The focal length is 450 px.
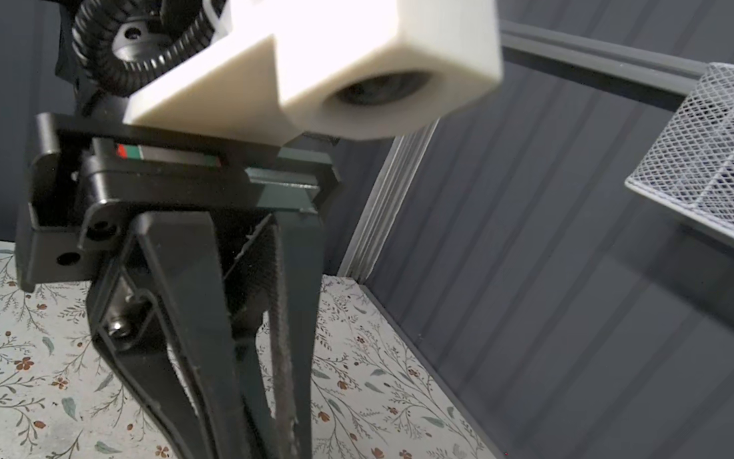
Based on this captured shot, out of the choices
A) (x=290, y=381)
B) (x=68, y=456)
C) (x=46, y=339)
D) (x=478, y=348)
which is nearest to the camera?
(x=290, y=381)

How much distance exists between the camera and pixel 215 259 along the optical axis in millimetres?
116

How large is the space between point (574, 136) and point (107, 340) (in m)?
0.660

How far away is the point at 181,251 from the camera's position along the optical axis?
0.358 ft

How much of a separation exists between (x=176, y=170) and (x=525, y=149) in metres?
0.673

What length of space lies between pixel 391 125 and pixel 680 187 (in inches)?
17.43

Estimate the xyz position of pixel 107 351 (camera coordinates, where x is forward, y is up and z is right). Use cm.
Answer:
(13.1, -3.8, -8.5)

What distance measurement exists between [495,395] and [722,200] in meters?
0.380

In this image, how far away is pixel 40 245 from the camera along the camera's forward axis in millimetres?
116

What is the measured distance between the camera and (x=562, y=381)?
634mm

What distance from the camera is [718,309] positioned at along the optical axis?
533 millimetres

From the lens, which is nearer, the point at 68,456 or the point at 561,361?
the point at 68,456

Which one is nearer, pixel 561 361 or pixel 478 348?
pixel 561 361

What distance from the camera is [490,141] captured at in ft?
2.559

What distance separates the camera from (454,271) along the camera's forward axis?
799mm

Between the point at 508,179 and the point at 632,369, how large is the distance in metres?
0.290

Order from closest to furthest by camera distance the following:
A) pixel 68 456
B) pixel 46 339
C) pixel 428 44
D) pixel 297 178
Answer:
pixel 428 44 → pixel 297 178 → pixel 68 456 → pixel 46 339

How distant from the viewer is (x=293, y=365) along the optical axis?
0.405 feet

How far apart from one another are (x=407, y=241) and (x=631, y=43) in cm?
41.6

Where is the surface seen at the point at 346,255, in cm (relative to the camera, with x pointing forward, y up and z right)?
(95.0, -5.4, -5.1)

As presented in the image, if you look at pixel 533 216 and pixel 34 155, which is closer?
pixel 34 155

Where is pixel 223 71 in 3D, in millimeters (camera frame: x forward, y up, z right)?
(102, 34, -34)

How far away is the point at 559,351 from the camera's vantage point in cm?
64.4
